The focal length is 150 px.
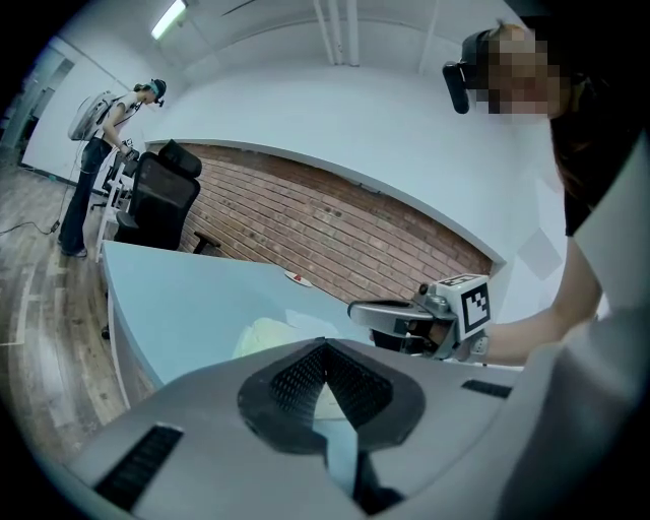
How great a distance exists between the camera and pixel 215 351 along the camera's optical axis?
0.147 metres

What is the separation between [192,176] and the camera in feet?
2.704

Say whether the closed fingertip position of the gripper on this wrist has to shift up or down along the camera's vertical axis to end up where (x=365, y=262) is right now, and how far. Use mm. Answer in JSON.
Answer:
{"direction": "up", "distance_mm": 50}

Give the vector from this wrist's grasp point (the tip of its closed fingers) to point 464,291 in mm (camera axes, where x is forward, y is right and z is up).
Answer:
(30, 154, 19)

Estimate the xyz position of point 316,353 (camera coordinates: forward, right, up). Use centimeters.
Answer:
(9.4, -0.6, -6.2)

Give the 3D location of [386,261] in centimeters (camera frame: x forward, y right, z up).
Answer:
(83.4, 35.1, 0.3)

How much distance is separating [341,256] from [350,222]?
0.206m

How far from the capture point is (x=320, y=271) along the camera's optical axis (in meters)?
0.882

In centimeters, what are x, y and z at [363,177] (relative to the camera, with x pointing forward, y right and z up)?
(77.7, 21.4, 47.4)

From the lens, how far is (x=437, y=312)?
6.30 inches

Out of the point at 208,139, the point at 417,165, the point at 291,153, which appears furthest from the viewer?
the point at 208,139

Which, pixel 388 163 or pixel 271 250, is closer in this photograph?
pixel 388 163

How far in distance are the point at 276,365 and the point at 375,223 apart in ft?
2.934

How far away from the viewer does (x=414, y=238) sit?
2.684ft

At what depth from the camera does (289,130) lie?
85.4 cm

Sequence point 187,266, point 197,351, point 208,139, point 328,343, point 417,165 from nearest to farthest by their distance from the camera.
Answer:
point 328,343
point 197,351
point 187,266
point 417,165
point 208,139

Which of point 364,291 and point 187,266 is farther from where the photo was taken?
point 364,291

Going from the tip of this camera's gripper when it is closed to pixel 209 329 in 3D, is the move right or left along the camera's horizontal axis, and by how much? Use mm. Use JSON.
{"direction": "left", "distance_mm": 169}

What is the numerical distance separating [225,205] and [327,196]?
2.584 ft

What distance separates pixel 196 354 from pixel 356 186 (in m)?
1.014

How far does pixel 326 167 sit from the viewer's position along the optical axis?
0.840m

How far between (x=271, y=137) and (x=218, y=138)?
0.608 meters

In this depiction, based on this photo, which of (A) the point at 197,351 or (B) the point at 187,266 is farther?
(B) the point at 187,266

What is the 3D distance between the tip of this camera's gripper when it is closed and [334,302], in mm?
641

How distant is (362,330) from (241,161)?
1.453 metres

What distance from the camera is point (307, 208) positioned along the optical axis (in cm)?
92.3

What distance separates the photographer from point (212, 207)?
1.047 meters
